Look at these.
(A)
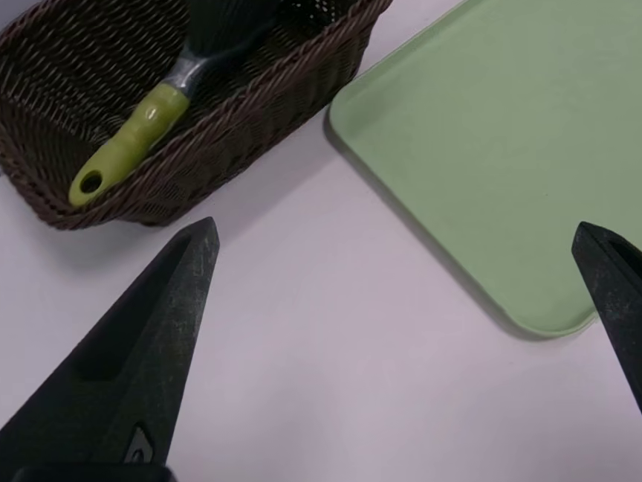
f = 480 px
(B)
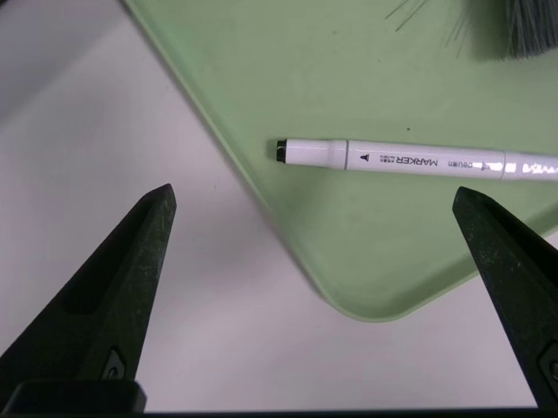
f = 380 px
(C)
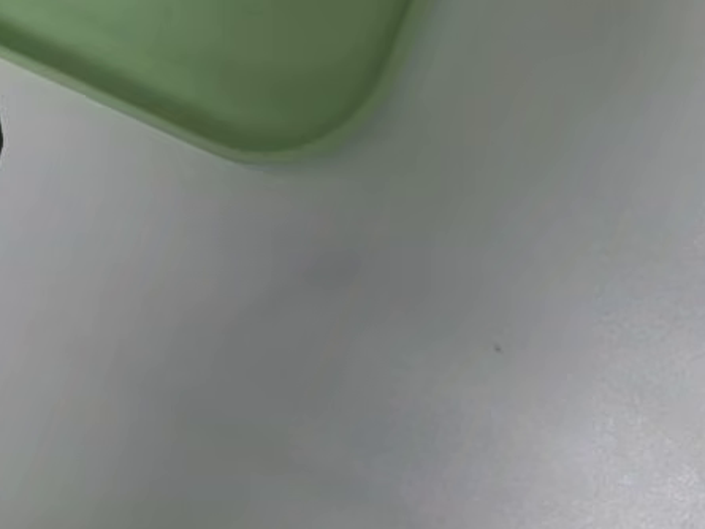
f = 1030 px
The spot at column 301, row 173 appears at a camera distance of 25.9 cm.
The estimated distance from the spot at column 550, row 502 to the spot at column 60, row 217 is 14.5 cm.
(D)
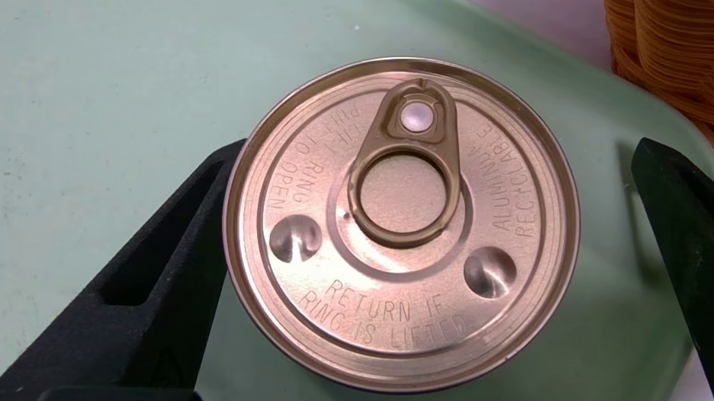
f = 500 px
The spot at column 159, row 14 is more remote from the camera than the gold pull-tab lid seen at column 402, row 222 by 8.1 cm.
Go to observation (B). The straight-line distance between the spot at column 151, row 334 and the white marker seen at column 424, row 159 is 19.7 cm.
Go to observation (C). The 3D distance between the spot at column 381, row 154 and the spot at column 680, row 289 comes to 7.8 cm.
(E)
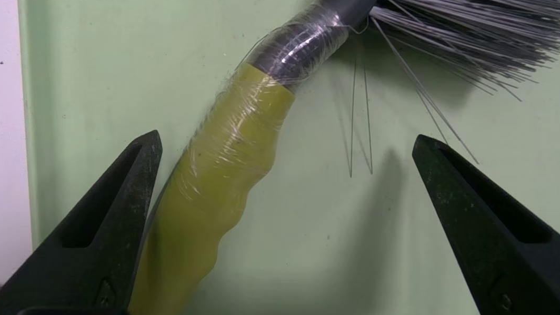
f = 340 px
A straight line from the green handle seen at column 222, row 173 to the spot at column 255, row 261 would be 5.2 cm long.
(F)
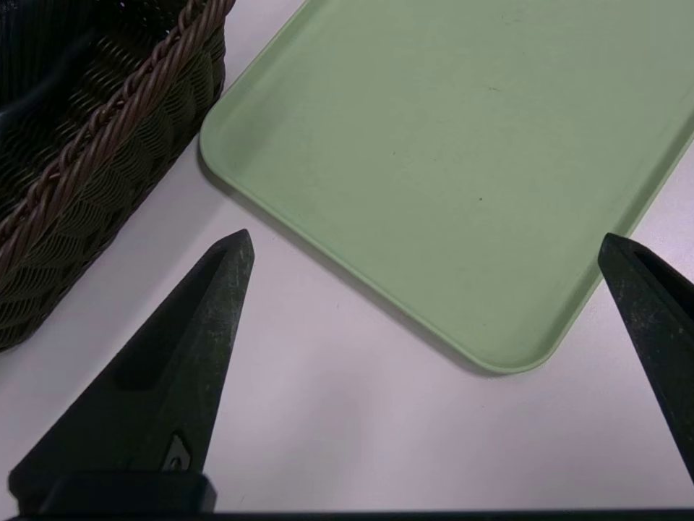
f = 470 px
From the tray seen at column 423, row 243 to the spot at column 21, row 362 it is 27.2 cm.
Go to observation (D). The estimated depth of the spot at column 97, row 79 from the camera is 16.3 cm.
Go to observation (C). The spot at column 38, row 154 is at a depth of 27.2 cm.
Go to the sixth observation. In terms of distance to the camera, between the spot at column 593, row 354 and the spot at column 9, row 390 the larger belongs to the spot at column 9, row 390.
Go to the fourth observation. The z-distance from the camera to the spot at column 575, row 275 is 12.7 cm.
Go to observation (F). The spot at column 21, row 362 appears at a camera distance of 32.0 cm.
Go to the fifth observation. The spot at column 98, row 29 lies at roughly 13.4 cm from the camera.
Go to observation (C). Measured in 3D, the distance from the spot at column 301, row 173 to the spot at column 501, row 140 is 5.0 cm.
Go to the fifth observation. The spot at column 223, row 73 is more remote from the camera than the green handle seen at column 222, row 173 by 2.7 cm.
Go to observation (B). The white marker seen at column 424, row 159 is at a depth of 18.8 cm.
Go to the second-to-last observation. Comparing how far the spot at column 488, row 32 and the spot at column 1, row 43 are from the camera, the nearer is the spot at column 488, row 32.
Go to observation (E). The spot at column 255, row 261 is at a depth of 14.4 cm.
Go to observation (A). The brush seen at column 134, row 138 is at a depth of 34.8 cm.
